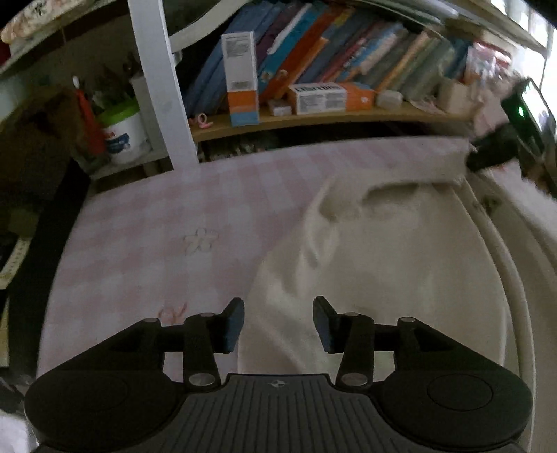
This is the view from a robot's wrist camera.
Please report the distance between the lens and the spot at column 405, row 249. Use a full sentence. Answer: The depth of the spot at column 405, row 249 is 24.4 cm.
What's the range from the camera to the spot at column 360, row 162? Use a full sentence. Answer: The camera is separated from the spot at column 360, row 162 by 34.9 cm.
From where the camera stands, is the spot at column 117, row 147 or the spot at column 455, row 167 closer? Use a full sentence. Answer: Measured from the camera, the closer of the spot at column 117, row 147 and the spot at column 455, row 167 is the spot at column 455, row 167.
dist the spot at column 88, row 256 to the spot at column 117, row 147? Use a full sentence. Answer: Going straight from the spot at column 88, row 256 to the spot at column 117, row 147 covers 21.2 cm.
